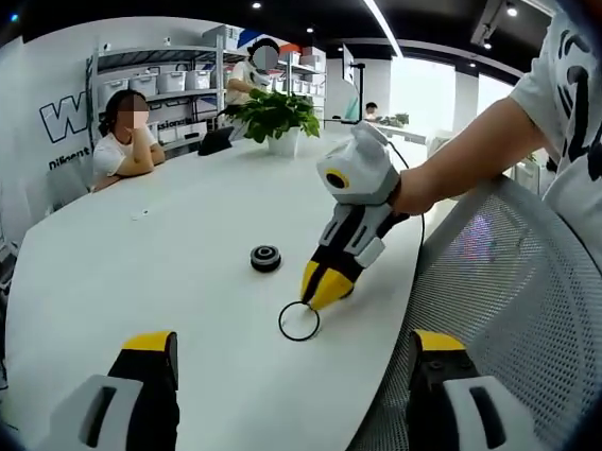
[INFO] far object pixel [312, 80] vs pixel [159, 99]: pixel [312, 80]
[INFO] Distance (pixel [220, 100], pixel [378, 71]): 4.09 m
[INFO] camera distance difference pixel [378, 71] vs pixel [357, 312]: 3.96 m
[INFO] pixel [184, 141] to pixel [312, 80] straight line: 3.19 m
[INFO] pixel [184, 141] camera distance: 1.99 m
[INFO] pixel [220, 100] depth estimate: 2.16 m
